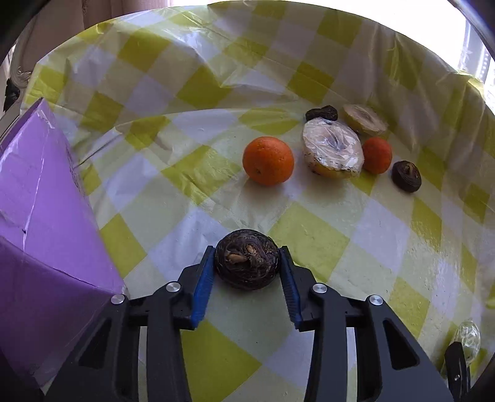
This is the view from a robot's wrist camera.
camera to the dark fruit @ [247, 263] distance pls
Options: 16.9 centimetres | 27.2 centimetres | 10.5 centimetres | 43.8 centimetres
10.5 centimetres
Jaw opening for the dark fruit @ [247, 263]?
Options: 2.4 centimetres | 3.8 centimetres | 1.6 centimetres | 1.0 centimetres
3.8 centimetres
